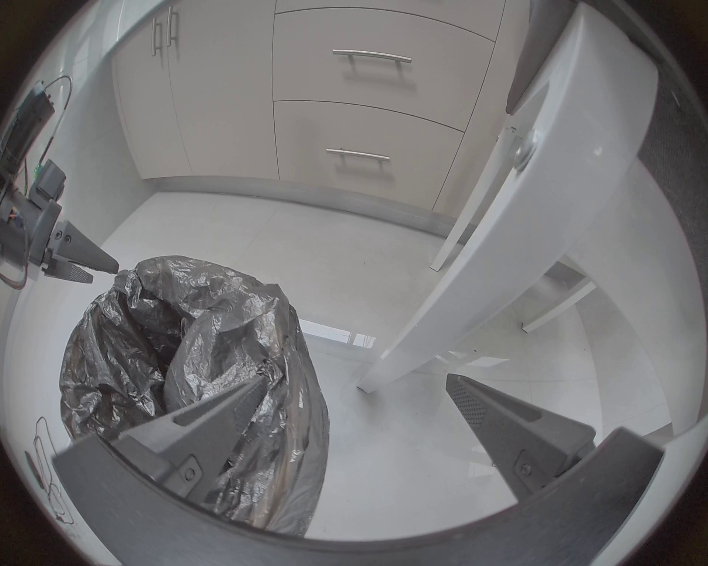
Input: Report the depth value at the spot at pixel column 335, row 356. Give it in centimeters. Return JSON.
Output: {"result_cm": 35.0}
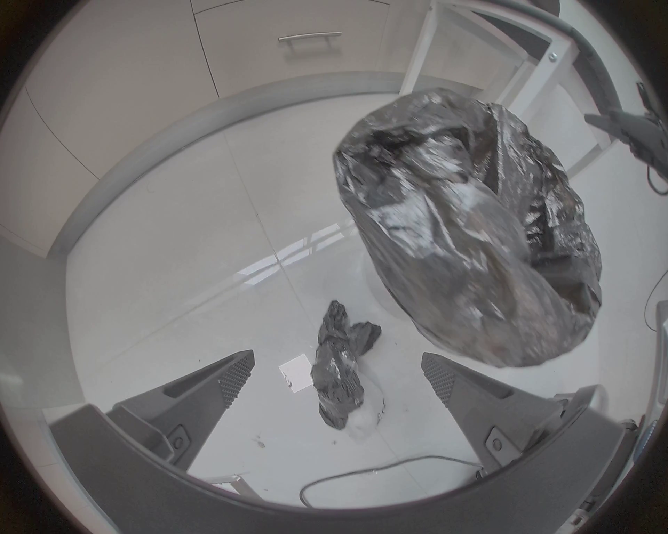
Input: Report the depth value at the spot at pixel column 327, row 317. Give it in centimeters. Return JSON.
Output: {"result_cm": 25.7}
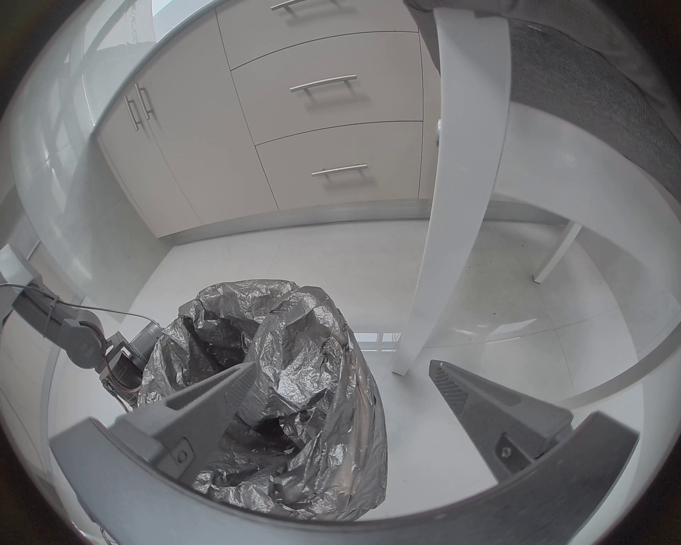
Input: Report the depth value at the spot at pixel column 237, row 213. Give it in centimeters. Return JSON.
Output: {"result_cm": 61.0}
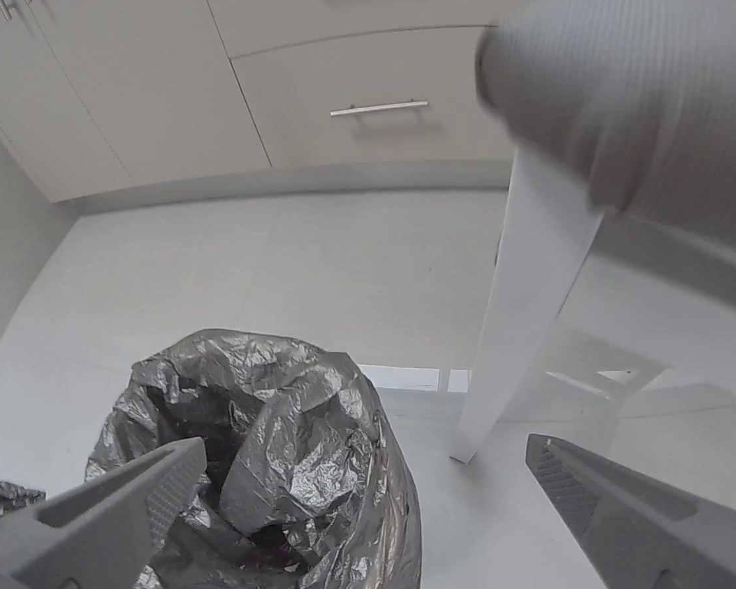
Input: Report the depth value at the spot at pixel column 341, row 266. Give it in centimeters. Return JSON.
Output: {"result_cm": 60.8}
